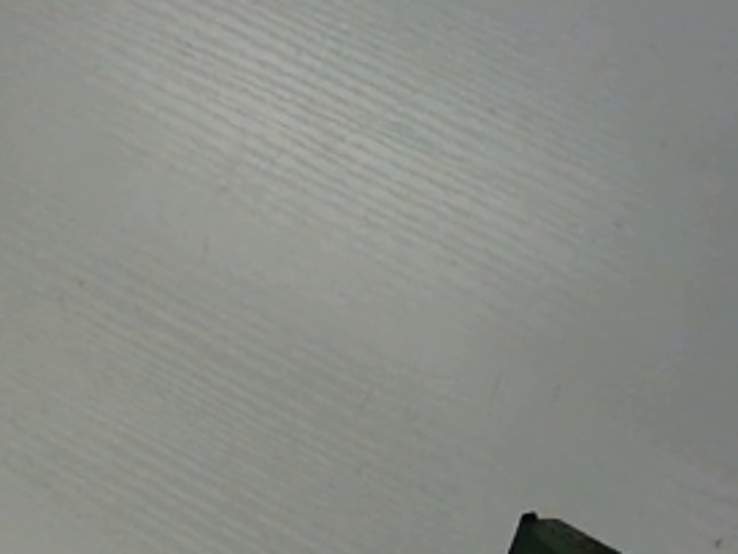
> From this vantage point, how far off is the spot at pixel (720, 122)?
~0.314m
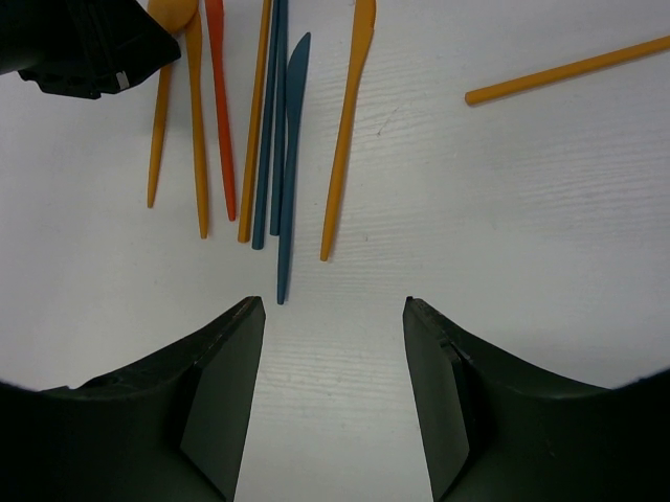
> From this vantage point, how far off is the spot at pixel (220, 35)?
~0.298m
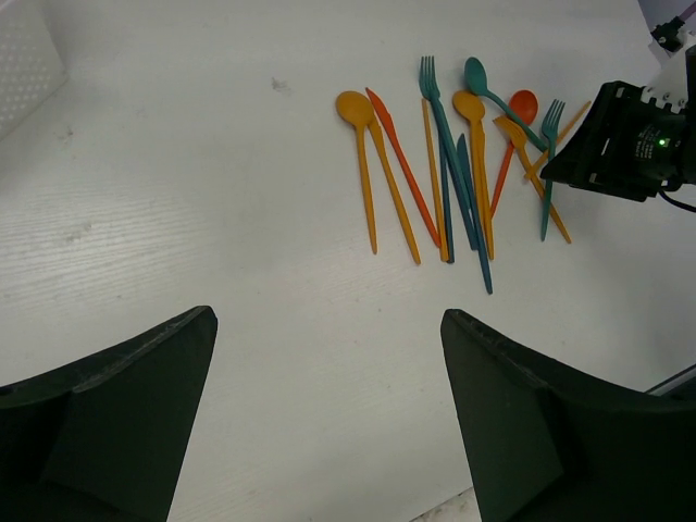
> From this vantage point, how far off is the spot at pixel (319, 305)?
~0.397m
